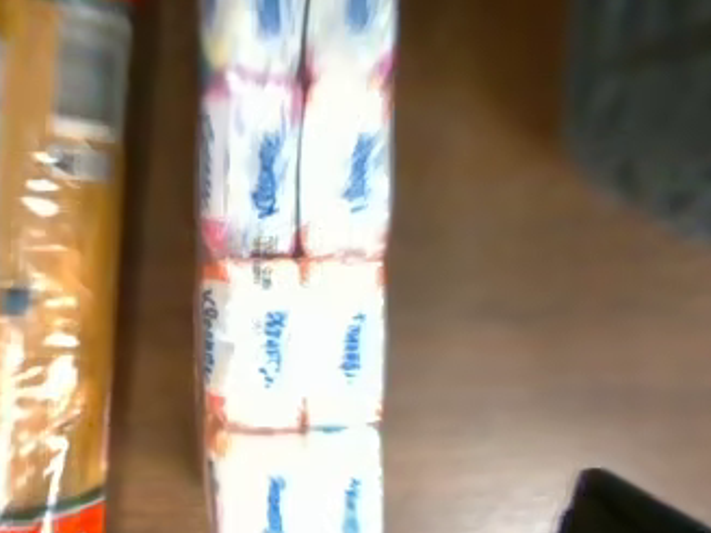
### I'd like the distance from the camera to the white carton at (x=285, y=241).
approx. 21.6 centimetres

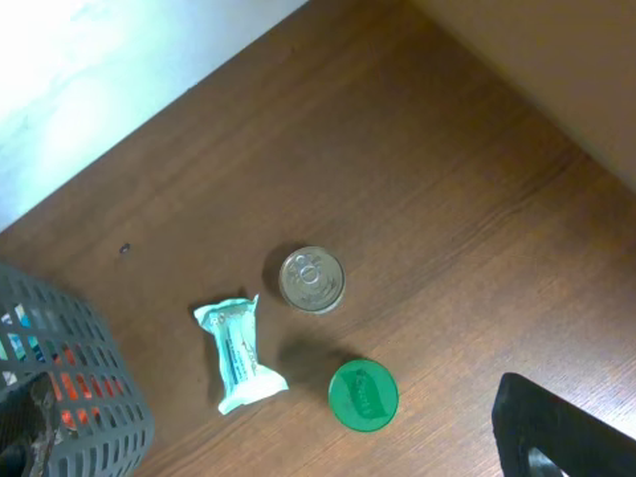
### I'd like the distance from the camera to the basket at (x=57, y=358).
approx. 34.6 centimetres

